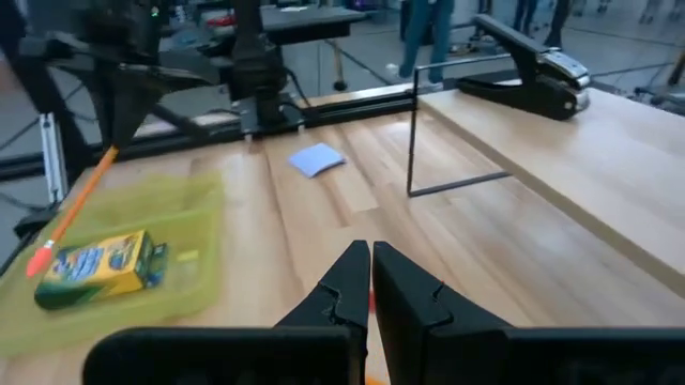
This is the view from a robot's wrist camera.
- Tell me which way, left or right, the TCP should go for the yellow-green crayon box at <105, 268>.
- left
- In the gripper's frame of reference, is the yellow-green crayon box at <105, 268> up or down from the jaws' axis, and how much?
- down 14.4 cm
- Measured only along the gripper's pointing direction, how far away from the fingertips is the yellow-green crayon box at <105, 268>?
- 21.8 cm
